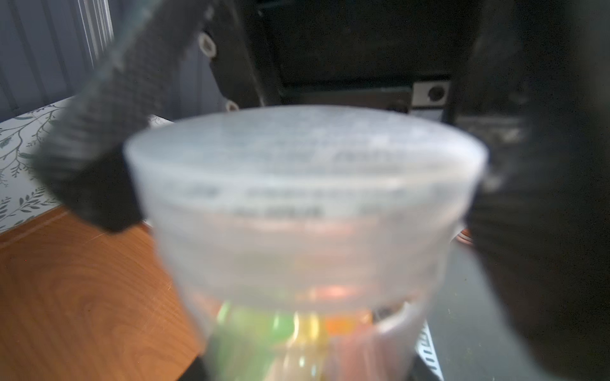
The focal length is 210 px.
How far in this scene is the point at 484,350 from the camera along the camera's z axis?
438mm

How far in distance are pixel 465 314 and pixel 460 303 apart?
0.080 ft

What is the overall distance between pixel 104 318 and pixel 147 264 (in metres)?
0.073

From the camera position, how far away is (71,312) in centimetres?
25.5

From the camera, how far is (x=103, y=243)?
0.316 meters

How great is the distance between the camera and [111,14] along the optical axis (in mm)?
493

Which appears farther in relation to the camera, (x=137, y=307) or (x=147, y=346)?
(x=137, y=307)

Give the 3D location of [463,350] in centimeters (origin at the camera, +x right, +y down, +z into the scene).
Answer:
(31.2, 29.6, 41.9)

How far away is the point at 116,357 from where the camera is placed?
0.244m

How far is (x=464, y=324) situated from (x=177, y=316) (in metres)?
0.558

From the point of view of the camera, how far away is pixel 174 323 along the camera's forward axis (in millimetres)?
284

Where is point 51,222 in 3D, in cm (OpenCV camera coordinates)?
(-36.8, 4.4, 31.1)

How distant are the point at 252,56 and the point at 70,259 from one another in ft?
1.279

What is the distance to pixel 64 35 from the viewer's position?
452 millimetres

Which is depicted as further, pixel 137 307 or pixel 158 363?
pixel 137 307

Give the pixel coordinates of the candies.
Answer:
(284, 327)

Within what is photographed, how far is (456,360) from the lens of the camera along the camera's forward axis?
40.0 centimetres
